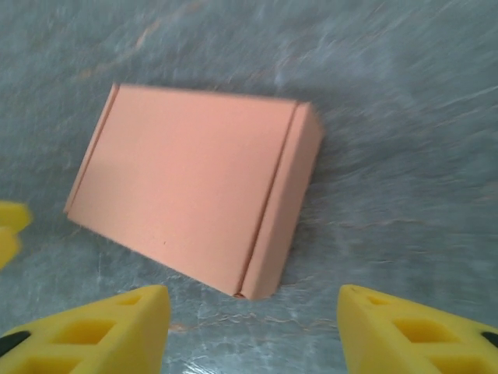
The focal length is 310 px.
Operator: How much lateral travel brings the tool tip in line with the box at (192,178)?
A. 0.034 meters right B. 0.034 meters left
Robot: B.
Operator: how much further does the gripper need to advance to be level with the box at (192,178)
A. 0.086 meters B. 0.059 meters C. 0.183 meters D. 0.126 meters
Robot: A.
